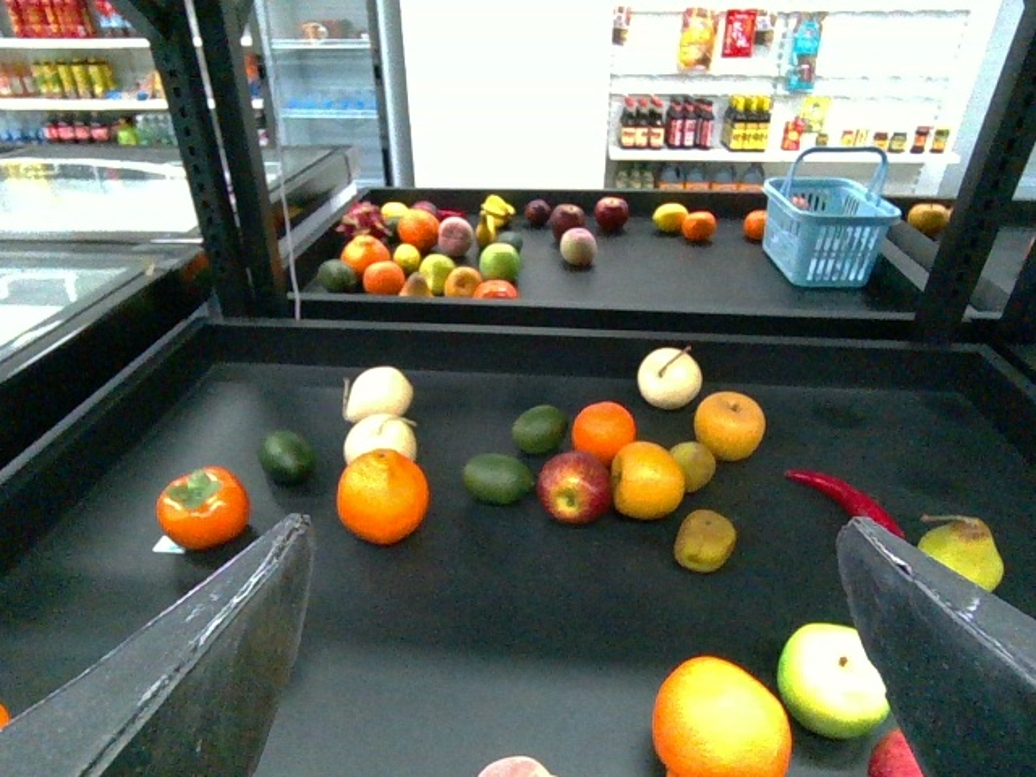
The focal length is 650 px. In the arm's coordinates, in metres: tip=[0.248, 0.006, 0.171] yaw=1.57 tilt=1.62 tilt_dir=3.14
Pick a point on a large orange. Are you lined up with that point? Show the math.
Large orange: pixel (717, 721)
Spot straight below the gripper: below the image
Offset right in the image ≈ 0.118 m
Offset up in the image ≈ 0.208 m
Image right, in the arm's axes = (cos(yaw), sin(yaw)) = (cos(1.57), sin(1.57)) = (0.001, 1.000)
Image up, in the arm's axes = (-sin(yaw), cos(yaw)) = (-1.000, 0.001)
Move = offset right · image right + offset up · image up = 0.118 · (0.001, 1.000) + 0.208 · (-1.000, 0.001) = (-0.208, 0.118) m
Goal = tip + move = (0.248, 0.006) + (-0.208, 0.118) = (0.040, 0.124) m
Length of the move = √((-0.208)² + 0.118²) = 0.239 m
Lined up (within 0.02 m)? 0.239 ≥ 0.02, so no
